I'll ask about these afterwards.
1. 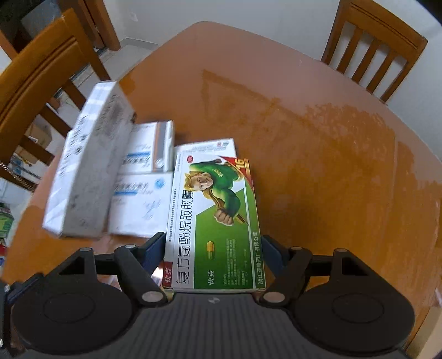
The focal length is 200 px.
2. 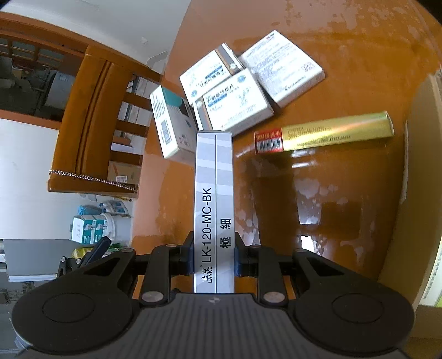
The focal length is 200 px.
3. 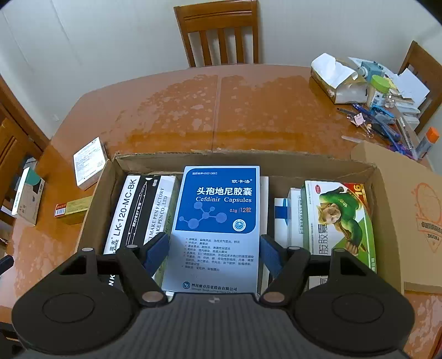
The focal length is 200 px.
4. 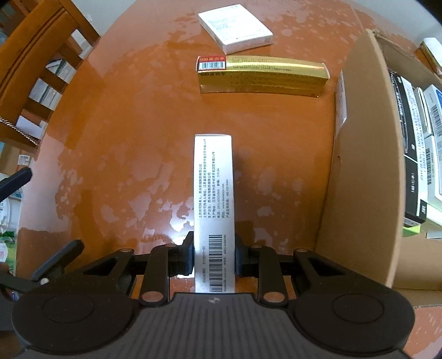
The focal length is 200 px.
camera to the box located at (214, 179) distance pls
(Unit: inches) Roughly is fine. Maybe 4 inches.
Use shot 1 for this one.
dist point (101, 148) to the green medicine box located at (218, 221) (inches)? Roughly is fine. Around 5 inches.
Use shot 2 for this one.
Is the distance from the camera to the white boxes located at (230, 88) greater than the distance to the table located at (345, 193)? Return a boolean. true
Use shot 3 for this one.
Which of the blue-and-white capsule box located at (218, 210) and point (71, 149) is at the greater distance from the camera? The farther one is point (71, 149).
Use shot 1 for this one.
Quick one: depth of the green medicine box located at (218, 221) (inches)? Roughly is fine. Estimated at 6 inches.
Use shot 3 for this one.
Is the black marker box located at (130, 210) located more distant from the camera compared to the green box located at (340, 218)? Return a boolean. true
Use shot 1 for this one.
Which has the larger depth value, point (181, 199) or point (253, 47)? Farther: point (253, 47)
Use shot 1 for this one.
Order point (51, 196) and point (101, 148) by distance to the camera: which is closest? Point (51, 196) sits closer.
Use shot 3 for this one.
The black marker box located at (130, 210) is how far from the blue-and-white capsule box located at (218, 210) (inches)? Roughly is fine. Approximately 4 inches.
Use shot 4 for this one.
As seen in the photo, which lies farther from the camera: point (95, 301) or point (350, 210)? That would be point (350, 210).
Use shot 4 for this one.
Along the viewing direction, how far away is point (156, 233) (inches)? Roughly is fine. 7 inches or so.
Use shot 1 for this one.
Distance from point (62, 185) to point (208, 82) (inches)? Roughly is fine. They're about 10 inches apart.
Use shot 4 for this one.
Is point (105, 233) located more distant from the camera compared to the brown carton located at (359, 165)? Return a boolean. true
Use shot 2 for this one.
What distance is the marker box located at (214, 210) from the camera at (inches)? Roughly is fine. Around 5 inches.
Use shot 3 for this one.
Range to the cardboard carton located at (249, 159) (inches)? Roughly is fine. I'd say 7 inches.
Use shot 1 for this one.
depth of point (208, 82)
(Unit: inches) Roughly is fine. Its depth is about 11 inches.
